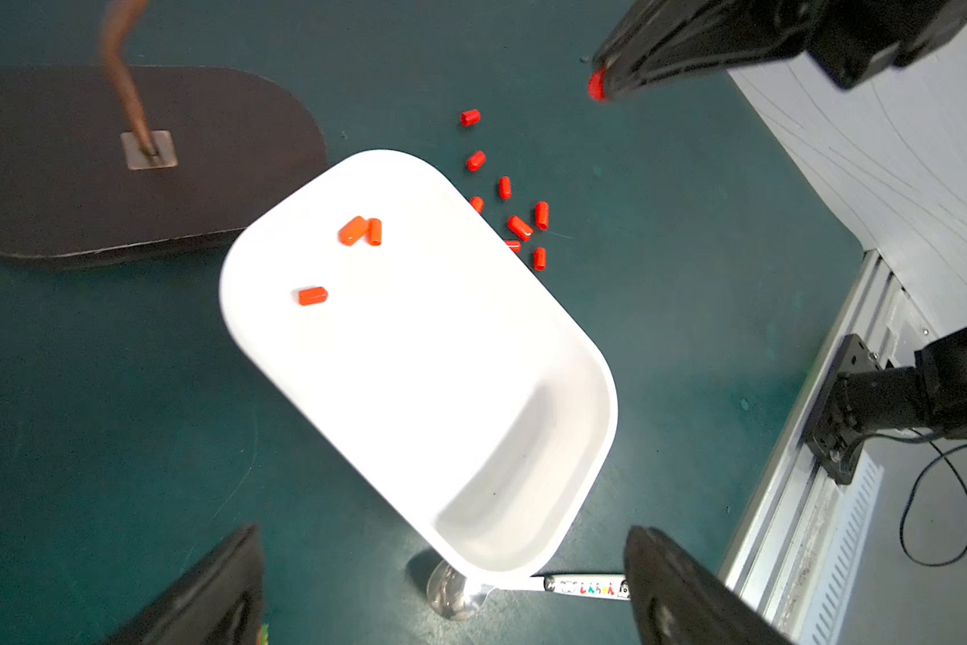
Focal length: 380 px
Is the spoon located at <454, 593> less than 9 centimetres from the gripper's fingertips? (Y/N)
N.
